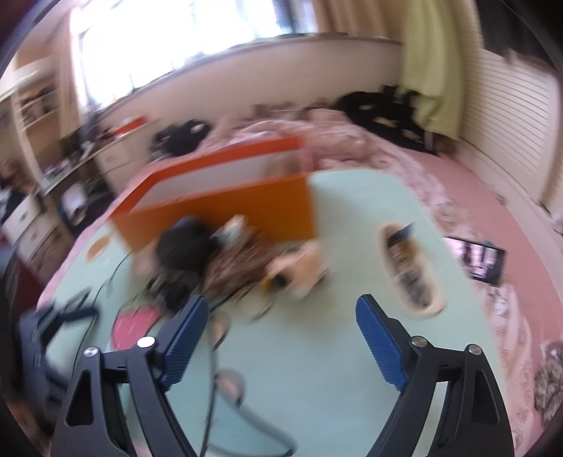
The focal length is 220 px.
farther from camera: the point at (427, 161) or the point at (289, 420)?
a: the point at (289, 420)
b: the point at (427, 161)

b

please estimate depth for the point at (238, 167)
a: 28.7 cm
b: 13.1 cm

a

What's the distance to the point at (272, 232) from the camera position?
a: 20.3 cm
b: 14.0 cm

a

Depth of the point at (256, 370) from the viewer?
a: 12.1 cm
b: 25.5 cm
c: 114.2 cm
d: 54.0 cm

a

